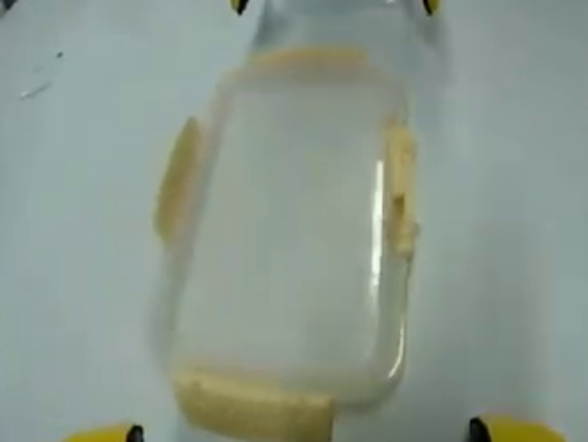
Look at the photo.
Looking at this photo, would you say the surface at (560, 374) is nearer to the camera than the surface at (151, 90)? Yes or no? Yes
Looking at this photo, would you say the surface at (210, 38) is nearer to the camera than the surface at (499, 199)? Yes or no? No
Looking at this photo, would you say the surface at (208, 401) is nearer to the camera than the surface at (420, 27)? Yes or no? Yes
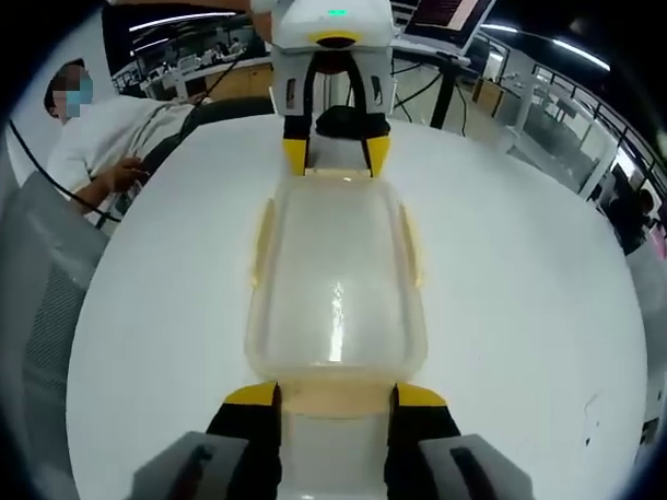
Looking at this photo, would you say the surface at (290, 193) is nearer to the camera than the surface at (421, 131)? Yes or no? Yes
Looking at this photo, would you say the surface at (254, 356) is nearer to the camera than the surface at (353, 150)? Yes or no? Yes
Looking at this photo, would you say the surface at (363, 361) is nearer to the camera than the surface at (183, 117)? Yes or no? Yes
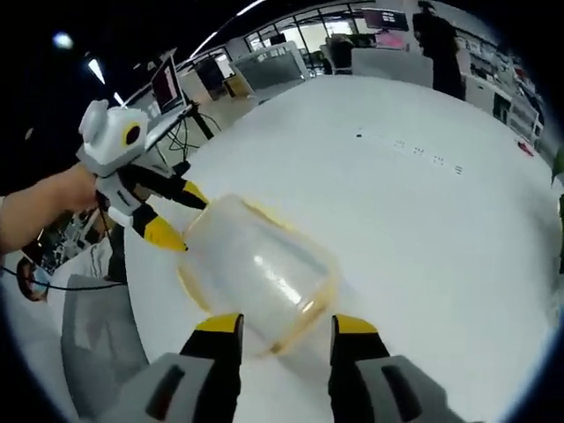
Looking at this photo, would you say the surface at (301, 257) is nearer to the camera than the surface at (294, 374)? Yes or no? No
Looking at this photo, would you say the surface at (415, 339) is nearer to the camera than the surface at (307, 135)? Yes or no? Yes
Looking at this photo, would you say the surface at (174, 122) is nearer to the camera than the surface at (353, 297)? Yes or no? No
